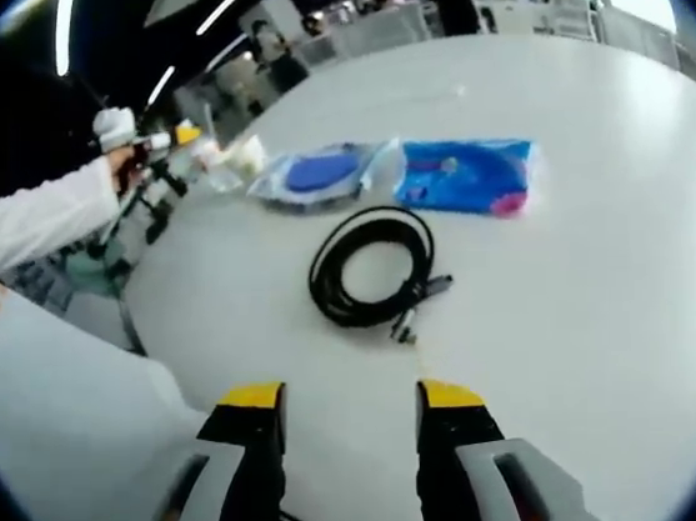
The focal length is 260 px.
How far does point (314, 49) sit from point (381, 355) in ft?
9.44

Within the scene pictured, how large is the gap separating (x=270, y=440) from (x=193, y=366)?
248mm

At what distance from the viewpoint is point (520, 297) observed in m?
0.15

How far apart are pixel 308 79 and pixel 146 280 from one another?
99.5cm

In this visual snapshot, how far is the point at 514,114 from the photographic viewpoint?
0.26m

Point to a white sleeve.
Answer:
(36, 220)

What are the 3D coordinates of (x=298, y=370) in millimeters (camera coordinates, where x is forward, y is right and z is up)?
(195, -39, -87)

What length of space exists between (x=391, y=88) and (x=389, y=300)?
483 millimetres

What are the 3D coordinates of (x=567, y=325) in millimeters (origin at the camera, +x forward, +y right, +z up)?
(124, 143, -42)

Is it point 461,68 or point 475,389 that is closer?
point 475,389

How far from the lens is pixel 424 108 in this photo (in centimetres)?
35.3

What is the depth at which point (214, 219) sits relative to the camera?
0.45 meters

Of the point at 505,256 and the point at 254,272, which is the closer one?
the point at 505,256

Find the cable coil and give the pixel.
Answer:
[366,267]

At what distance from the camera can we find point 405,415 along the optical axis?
0.467 ft

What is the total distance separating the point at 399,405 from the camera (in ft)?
0.49

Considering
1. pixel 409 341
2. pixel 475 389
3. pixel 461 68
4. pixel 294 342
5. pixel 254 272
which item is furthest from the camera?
pixel 461 68

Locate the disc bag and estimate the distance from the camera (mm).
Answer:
[319,175], 321 mm

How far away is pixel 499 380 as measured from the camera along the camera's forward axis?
0.425ft

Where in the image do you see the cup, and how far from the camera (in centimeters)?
[249, 156], 38.3 centimeters

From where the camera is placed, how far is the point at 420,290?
17.2 centimetres
